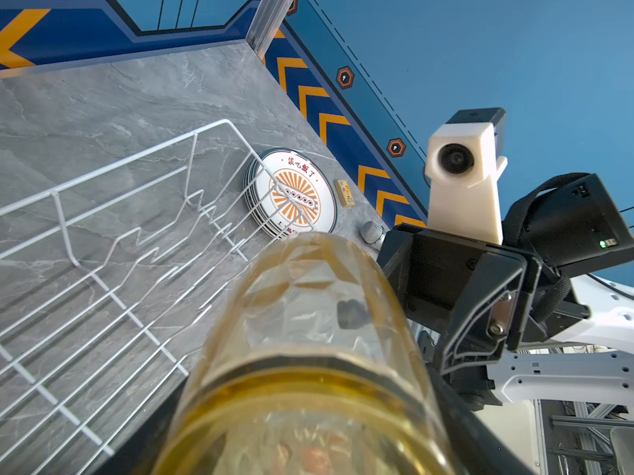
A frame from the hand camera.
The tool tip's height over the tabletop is 28.4 centimeters.
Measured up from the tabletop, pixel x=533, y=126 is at 33.2 centimeters.
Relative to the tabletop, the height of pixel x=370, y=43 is 18.7 centimeters.
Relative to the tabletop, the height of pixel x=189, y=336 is 0.0 centimeters.
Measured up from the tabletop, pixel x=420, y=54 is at 24.8 centimeters.
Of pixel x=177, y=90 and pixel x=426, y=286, pixel x=426, y=286 is higher.
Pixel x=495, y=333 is 29.7 centimeters above the tabletop.
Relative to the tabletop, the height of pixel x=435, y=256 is 27.8 centimeters.
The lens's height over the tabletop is 37.1 centimeters.
